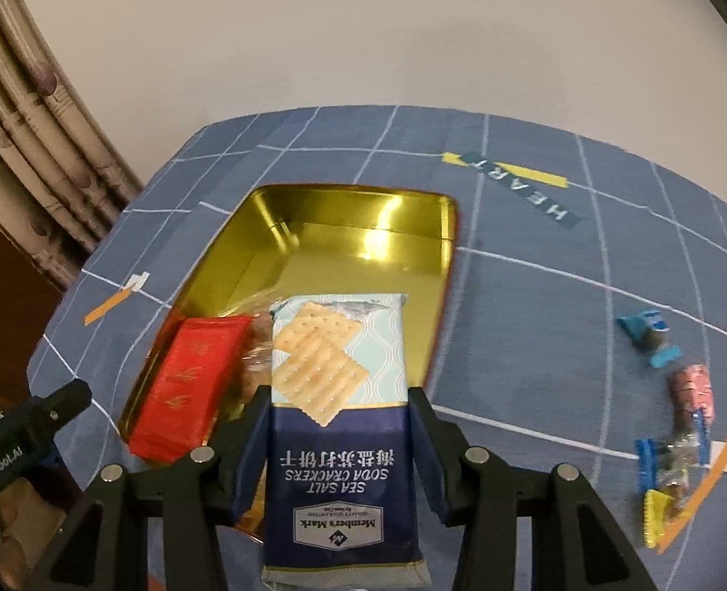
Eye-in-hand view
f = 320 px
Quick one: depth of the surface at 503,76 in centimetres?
About 30.3cm.
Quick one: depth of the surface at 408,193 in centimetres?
About 22.2cm.
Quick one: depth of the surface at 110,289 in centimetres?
About 31.4cm.
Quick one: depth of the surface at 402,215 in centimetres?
About 24.3cm.
